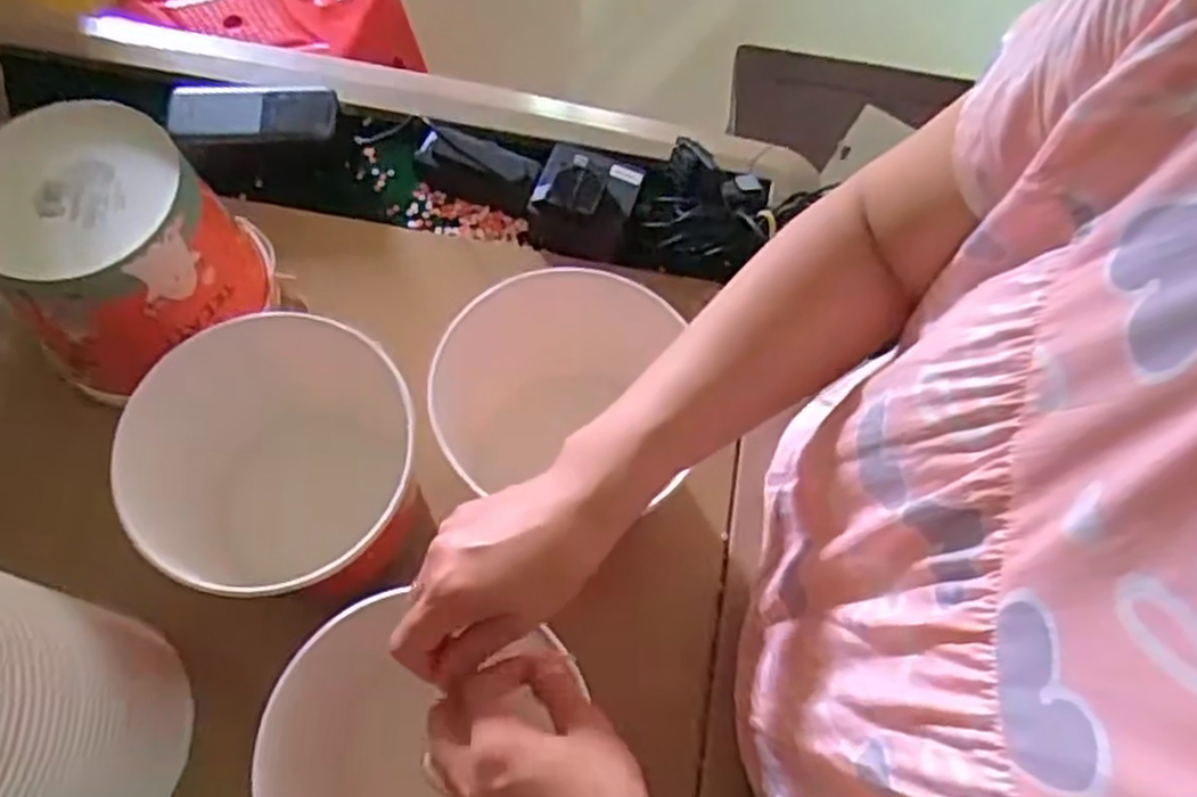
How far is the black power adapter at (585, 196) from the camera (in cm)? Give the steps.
Opposite edges: (600, 152), (564, 257)
Real size ≈ 8.8 cm
Size in pixels = sqrt((600 - 564)^2 + (257 - 152)^2) = 111 px
Focal length ≈ 870 px
Distance = focal length * real size / size in pixels = 870 * 8.8 / 111 = 69.0 cm
